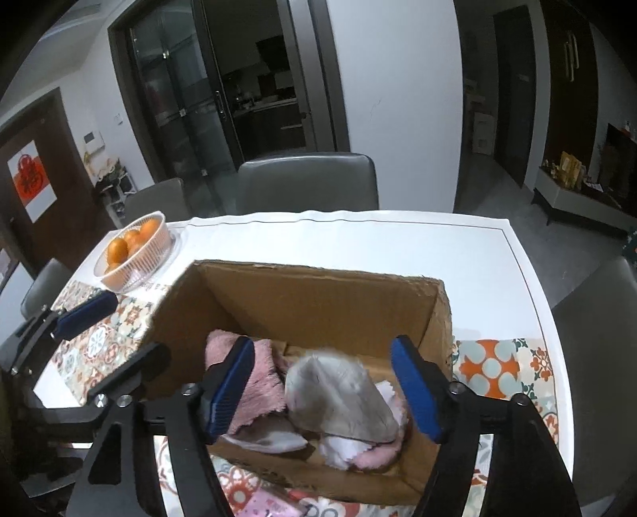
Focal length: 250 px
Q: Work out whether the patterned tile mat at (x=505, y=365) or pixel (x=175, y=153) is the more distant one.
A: pixel (x=175, y=153)
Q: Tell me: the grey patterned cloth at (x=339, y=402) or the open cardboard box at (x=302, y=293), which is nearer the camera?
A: the grey patterned cloth
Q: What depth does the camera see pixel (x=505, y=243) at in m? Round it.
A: around 0.37 metres
